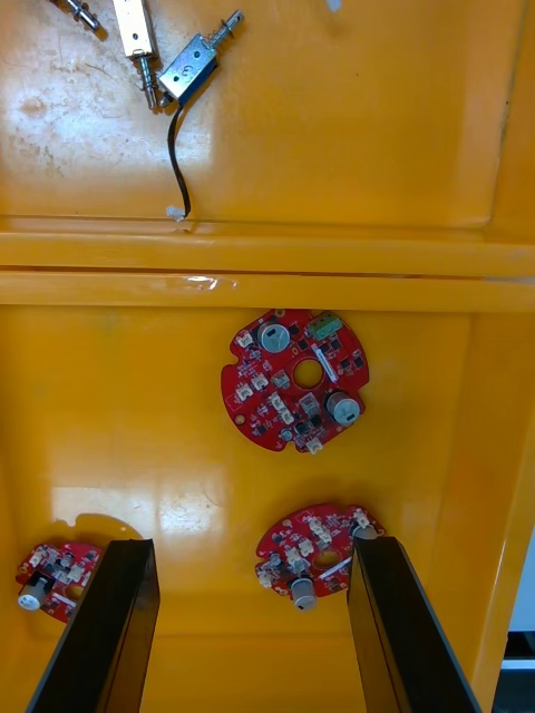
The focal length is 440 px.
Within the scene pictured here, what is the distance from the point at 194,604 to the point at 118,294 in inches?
10.01

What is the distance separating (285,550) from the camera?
297 millimetres

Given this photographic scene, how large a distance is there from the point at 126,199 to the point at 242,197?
65 mm

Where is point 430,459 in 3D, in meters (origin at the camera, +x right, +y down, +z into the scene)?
(0.118, 0.077, 0.296)

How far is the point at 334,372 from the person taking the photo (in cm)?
26.9

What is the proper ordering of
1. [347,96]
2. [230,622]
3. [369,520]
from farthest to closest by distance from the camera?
1. [230,622]
2. [369,520]
3. [347,96]

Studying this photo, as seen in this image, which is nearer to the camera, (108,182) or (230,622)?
(108,182)

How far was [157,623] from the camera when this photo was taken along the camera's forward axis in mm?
329

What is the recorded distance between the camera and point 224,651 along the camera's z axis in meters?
0.328

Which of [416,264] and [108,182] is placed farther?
[108,182]

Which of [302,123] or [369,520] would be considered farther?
[369,520]

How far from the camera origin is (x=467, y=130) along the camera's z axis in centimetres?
23.8

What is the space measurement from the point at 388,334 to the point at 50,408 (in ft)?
0.712

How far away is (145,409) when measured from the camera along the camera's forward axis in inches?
10.96

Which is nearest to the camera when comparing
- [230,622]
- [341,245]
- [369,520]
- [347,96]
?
[341,245]

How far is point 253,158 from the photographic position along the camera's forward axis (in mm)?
239

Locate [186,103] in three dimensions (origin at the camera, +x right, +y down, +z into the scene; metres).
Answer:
(-0.037, -0.128, 0.230)

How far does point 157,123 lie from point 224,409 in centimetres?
17.0

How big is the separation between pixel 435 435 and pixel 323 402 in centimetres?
8.3

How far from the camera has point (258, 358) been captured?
259mm

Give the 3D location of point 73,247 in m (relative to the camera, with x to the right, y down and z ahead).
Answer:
(-0.079, -0.042, 0.188)

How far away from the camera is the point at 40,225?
241 millimetres

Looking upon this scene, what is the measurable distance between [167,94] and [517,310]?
20.4cm
